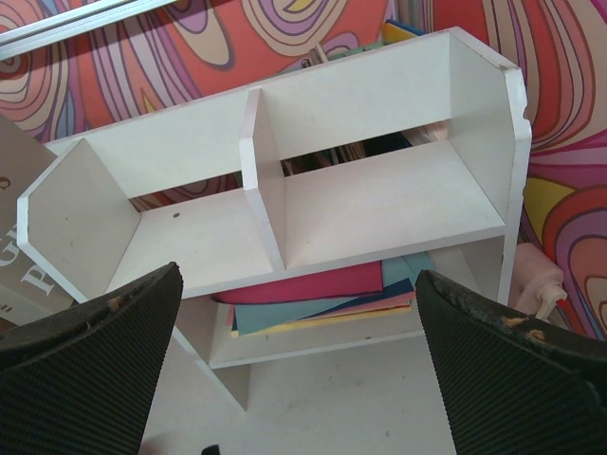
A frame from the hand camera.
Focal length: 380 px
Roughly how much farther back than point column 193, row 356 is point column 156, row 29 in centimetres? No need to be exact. 18 cm
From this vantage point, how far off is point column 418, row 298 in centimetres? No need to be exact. 15 cm
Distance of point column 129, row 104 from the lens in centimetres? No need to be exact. 65 cm
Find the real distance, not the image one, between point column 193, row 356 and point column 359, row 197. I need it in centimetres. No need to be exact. 25 cm
